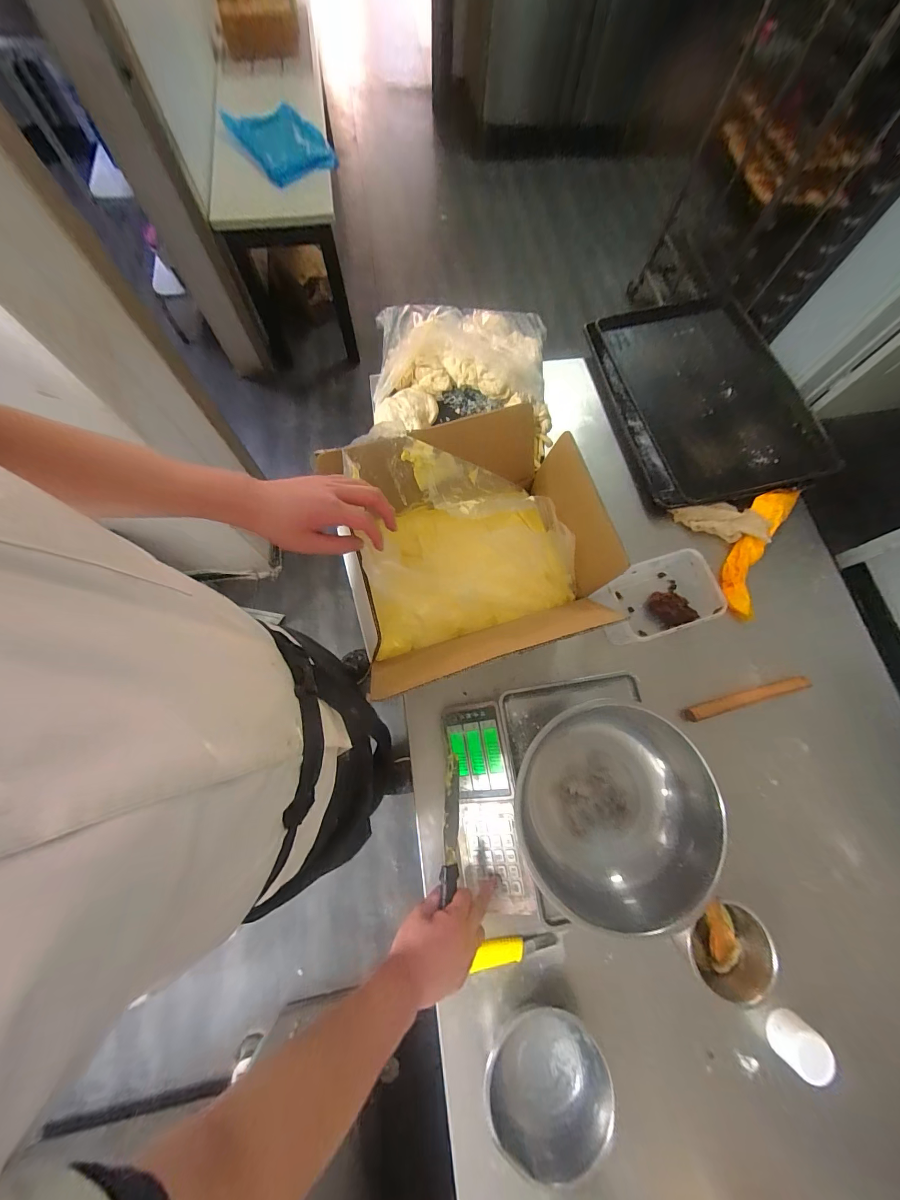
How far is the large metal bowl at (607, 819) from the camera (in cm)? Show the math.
Endpoints: (622, 703), (624, 935)
Actual span ≈ 33.3 cm
Apparent span = sqrt((624 - 622)^2 + (935 - 703)^2) = 232 px
Focal length ≈ 380 px
Depth = focal length * actual span / apparent span = 380 * 33.3 / 232 = 54.5 cm
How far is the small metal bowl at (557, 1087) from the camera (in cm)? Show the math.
Endpoints: (549, 1006), (549, 1187)
Actual span ≈ 25.9 cm
Apparent span = 1187 - 1006 = 181 px
Depth = focal length * actual span / apparent span = 380 * 25.9 / 181 = 54.4 cm
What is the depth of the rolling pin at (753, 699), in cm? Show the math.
Endpoints: (682, 717), (808, 679)
Actual span ≈ 25.8 cm
Apparent span = sqrt((808 - 682)^2 + (717 - 679)^2) = 132 px
Depth = focal length * actual span / apparent span = 380 * 25.8 / 132 = 74.3 cm
